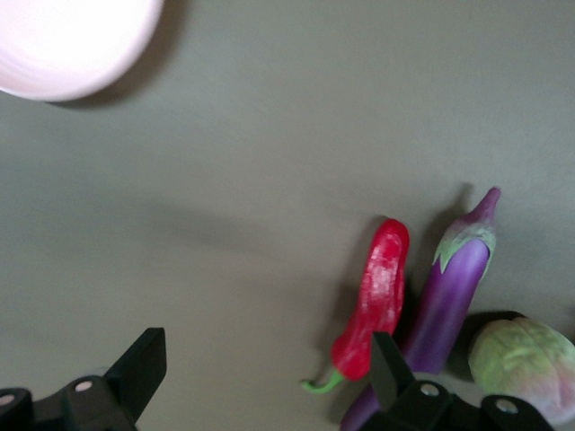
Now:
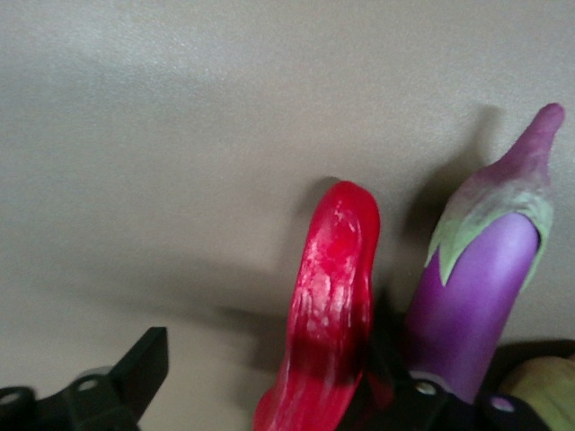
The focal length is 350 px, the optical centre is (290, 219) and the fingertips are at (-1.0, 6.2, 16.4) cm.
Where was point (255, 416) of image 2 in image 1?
[332, 350]
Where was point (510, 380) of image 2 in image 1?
[478, 332]
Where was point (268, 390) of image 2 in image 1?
[341, 334]
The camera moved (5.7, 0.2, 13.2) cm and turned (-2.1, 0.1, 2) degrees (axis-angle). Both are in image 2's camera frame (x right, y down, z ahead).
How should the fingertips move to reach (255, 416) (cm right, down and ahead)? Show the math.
In image 1: (332, 350)
Lens distortion: small
Without the rotation = (332, 350) rotated by (2.1, -0.1, -2) degrees = (335, 334)
Shift in y = 334 - 416 = -82 px
Pixels from centre = 334 - 219 = 115 px
Depth = (focal length * move down - pixels from centre * move ahead) / shift = (350 * 0.2 - 115 * 13.2) / (-82) = (70 - 1518) / (-82) = -1448 / (-82) = 17.7 cm
Right of the camera = (x - centre x) * depth / focal length = (255 - 290) * 17.7 / 350 = -1.8 cm
Down from the camera = (y - centre y) * depth / focal length = (416 - 219) * 17.7 / 350 = 10.0 cm
Offset = (right, down, depth) - fingertips = (-1.8, 10.0, 17.7) - (-1.0, 6.2, 16.4) = (-0.8, 3.8, 1.3) cm
Would closing now pinch that exact spot? no
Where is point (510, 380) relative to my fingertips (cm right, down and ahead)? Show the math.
In image 1: (478, 332)
Lens distortion: small
Without the rotation = (478, 332) rotated by (2.1, -0.1, -2) degrees = (479, 311)
Shift in y = 311 - 380 = -69 px
Pixels from centre = 311 - 219 = 92 px
Depth = (focal length * move down - pixels from centre * move ahead) / shift = (350 * 0.2 - 92 * 13.2) / (-69) = (70 - 1214.4) / (-69) = -1144.4 / (-69) = 16.6 cm
Right of the camera ≈ 10.6 cm
Down from the camera ≈ 7.7 cm
Offset = (right, down, depth) - fingertips = (10.6, 7.7, 16.6) - (-1.0, 6.2, 16.4) = (11.6, 1.5, 0.2) cm
Would closing now pinch that exact spot? no
